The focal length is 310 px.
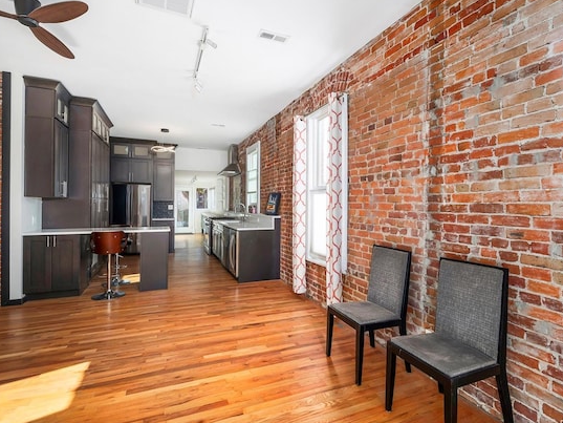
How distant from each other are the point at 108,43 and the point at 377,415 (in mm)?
4017

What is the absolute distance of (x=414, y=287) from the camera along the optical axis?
2576 mm

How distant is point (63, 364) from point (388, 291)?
8.99ft

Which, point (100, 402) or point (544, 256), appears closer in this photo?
point (544, 256)

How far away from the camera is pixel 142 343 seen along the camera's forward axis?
9.89ft

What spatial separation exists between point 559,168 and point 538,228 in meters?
0.34

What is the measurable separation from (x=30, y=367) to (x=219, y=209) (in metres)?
9.02

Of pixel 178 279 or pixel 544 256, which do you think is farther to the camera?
pixel 178 279

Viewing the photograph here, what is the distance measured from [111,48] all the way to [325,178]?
2791 mm

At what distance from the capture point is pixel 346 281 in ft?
11.3

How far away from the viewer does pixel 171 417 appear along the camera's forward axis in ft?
6.55

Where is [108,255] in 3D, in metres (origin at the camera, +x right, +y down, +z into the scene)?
(-2.37, 0.60, 4.39)

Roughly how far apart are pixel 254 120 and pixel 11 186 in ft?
12.5

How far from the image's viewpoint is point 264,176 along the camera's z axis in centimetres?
632

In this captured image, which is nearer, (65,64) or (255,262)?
(65,64)

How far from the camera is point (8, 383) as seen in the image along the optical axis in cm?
238

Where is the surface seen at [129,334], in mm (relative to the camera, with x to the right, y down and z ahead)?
(-1530, 1238, 3227)

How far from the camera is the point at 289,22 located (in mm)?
2800

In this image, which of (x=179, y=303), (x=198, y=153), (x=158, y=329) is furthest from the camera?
(x=198, y=153)

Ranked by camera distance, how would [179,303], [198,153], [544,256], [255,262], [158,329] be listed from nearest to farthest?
1. [544,256]
2. [158,329]
3. [179,303]
4. [255,262]
5. [198,153]

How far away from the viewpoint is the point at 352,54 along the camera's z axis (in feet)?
11.0

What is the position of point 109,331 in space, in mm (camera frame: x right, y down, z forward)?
(-1771, 1233, 3308)

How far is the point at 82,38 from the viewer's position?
314 centimetres
